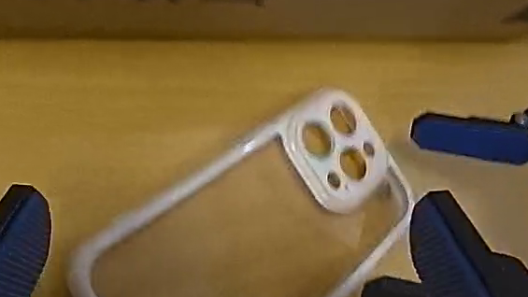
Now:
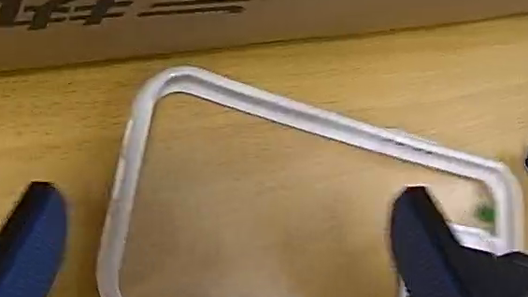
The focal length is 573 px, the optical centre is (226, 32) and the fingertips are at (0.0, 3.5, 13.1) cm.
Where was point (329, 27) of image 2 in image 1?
[316, 27]
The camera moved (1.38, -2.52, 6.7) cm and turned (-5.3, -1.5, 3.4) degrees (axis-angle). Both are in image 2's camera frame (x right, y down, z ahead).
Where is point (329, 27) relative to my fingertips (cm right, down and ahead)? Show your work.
In image 1: (316, 27)
Lens distortion: small
With the camera's turn undone = (316, 27) rotated by (5.3, 1.5, -3.4) degrees = (330, -32)
Shift in y = -32 - 27 = -59 px
Pixels from centre = -32 - 32 = -64 px
Depth = (focal length * move down - pixels from centre * move ahead) / shift = (573 * (-2.52) - (-64) * 6.7) / (-59) = (-1443.96 - (-428.8)) / (-59) = -1015.16 / (-59) = 17.2 cm
Right of the camera = (x - centre x) * depth / focal length = (329 - 226) * 17.2 / 573 = 3.1 cm
Down from the camera = (y - centre y) * depth / focal length = (27 - 32) * 17.2 / 573 = -0.2 cm
Offset = (right, down, depth) - fingertips = (3.1, -0.2, 17.2) - (0.0, 3.5, 13.1) = (3.1, -3.7, 4.1) cm
If I closed now, would that point be between the fingertips? no
